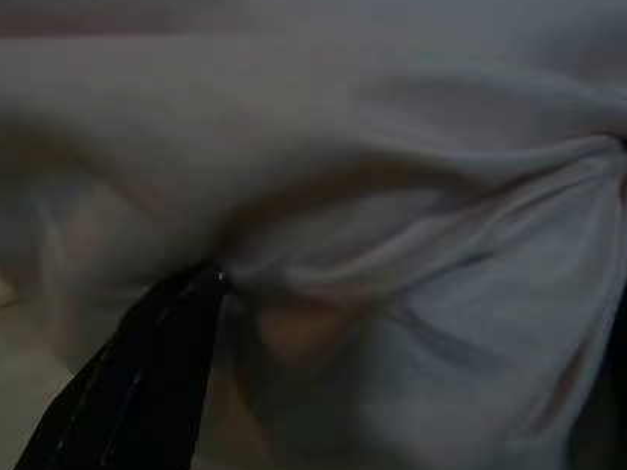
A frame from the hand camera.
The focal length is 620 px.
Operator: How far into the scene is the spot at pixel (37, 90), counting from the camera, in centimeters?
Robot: 9.4
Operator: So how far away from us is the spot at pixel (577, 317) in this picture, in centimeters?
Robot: 9.2
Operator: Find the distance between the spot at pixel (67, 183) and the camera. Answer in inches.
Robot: 4.1
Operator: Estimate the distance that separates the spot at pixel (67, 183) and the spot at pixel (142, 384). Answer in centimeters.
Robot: 4.0
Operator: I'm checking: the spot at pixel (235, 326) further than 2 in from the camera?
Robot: yes
